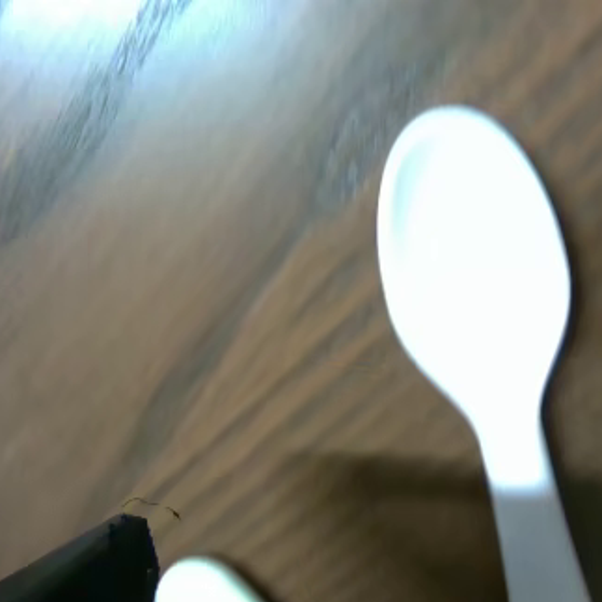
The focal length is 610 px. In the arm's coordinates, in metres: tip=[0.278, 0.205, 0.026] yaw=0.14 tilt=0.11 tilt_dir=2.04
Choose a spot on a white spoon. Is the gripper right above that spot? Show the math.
White spoon: pixel (470, 245)
Spot straight below the gripper: (393, 428)
Offset right in the picture ≈ 0.015 m
Offset up in the picture ≈ 0.041 m
Picture right, in the arm's axes = (cos(yaw), sin(yaw)) = (cos(0.14), sin(0.14)) = (0.990, 0.140)
Picture up, in the arm's axes = (-sin(yaw), cos(yaw)) = (-0.140, 0.990)
Move = offset right × picture right + offset up × picture up = 0.015 × (0.990, 0.140) + 0.041 × (-0.140, 0.990) = (0.009, 0.043) m
New position = tip + move = (0.278, 0.205) + (0.009, 0.043) = (0.287, 0.248) m
Distance to move = √(0.009² + 0.043²) = 0.044 m
Lined up (within 0.02 m)? 0.044 ≥ 0.02, so no
